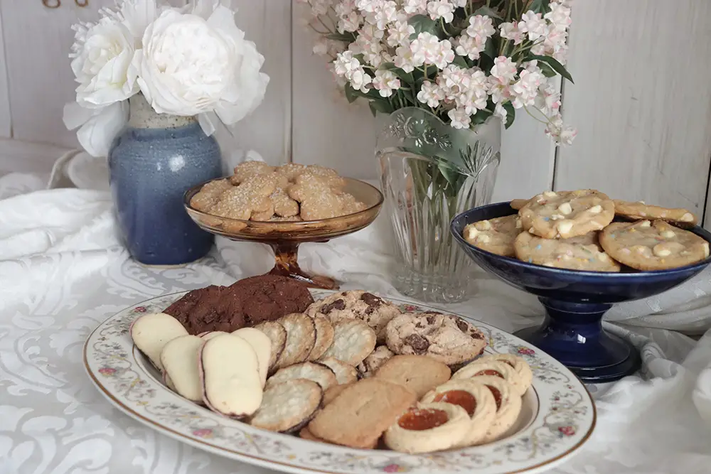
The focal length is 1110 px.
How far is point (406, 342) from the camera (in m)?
0.861
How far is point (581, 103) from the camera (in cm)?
105.9
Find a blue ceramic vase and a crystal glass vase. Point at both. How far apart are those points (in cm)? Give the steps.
Blue ceramic vase: at (160, 184), depth ≈ 113.2 cm
Crystal glass vase: at (434, 197), depth ≈ 103.0 cm
Gap across the image ≈ 27.3 cm
Depth gap = 113.2 − 103.0 = 10.2 cm
Total distance = √(gap across the image² + depth gap²) = √(27.3² + 10.2²) = 29.1 cm
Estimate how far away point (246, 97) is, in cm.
112.2
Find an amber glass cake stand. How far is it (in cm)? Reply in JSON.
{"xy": [293, 230], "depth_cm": 100.8}
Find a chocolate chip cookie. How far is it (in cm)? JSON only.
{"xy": [435, 337], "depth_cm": 86.4}
